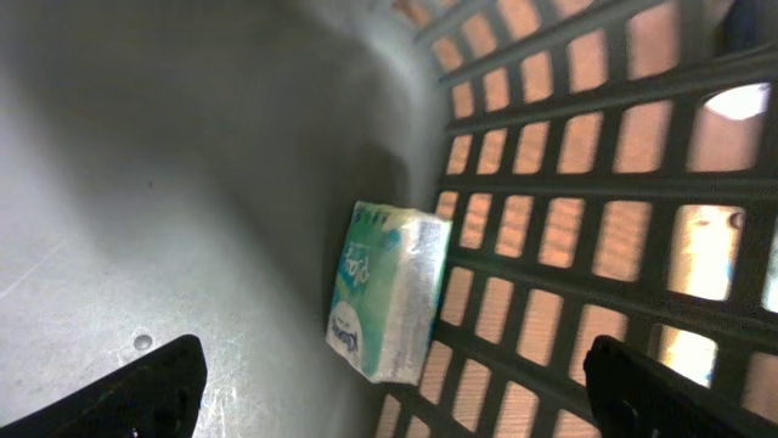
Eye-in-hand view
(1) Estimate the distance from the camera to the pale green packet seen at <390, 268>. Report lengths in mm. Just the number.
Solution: 169
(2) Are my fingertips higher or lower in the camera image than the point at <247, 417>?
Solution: higher
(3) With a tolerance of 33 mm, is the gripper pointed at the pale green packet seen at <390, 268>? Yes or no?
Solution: yes
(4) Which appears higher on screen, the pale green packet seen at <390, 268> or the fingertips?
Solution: the pale green packet seen at <390, 268>
